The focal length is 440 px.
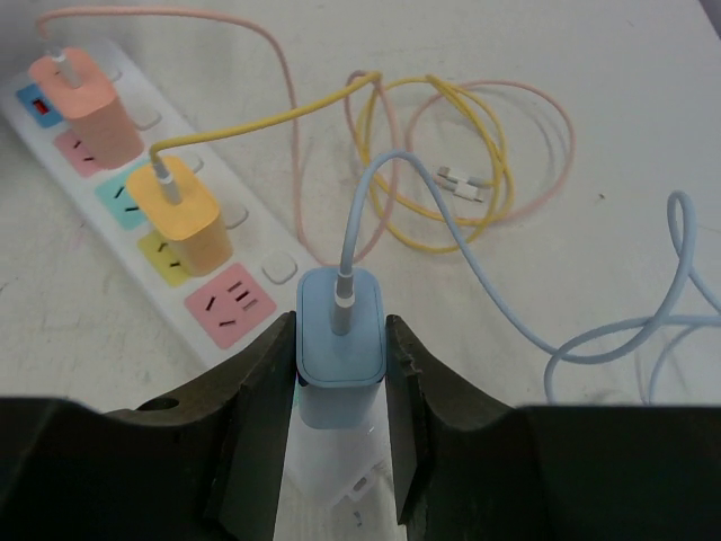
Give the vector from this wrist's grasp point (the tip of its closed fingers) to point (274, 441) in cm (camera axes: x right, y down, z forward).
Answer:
(-1.5, 2.4, -4.1)

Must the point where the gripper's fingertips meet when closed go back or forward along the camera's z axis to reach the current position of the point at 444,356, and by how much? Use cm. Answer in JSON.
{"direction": "forward", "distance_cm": 10.3}

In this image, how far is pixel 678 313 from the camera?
27.9 cm

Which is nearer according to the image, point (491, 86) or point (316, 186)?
point (316, 186)

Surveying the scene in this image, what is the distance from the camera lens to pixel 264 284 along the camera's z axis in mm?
225

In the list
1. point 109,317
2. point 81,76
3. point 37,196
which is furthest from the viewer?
point 37,196

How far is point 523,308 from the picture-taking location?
0.884ft

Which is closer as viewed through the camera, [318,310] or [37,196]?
[318,310]

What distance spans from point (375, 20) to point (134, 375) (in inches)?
12.35

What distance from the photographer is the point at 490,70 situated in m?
0.34

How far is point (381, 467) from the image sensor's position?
0.742 ft

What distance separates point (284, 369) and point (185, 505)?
60 mm

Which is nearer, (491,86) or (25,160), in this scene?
(25,160)

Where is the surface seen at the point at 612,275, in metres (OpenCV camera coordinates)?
(0.164, -0.001, 0.285)

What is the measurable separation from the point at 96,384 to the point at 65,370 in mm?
18

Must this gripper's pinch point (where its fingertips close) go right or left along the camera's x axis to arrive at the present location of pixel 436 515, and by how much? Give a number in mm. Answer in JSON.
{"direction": "right", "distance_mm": 18}

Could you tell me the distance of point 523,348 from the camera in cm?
25.9

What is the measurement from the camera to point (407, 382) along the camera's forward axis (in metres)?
0.09

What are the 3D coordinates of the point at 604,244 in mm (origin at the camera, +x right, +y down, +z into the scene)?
(163, -22, 293)

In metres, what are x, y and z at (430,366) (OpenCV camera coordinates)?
(0.016, 0.020, 0.098)

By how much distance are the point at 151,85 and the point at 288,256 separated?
0.470 ft

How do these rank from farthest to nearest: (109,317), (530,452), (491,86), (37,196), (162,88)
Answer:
(491,86)
(162,88)
(37,196)
(109,317)
(530,452)

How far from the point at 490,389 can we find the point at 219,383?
19.5 centimetres

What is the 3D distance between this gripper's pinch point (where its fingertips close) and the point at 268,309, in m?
0.08

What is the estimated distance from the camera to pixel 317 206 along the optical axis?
0.920ft

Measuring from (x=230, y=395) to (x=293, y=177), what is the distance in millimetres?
224

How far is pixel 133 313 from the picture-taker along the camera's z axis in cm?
24.3
